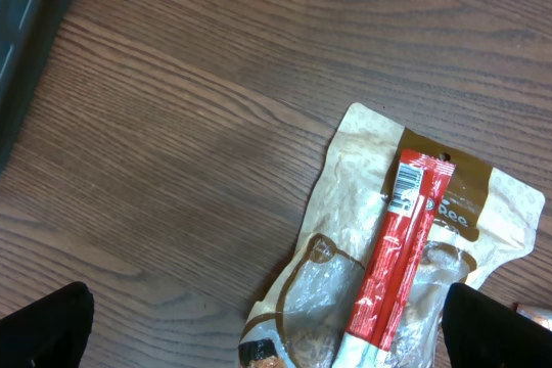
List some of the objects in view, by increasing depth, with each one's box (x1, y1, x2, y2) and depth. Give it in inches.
1. red stick packet: [347, 150, 455, 352]; 8.3 in
2. brown plastic pouch: [238, 103, 545, 368]; 8.9 in

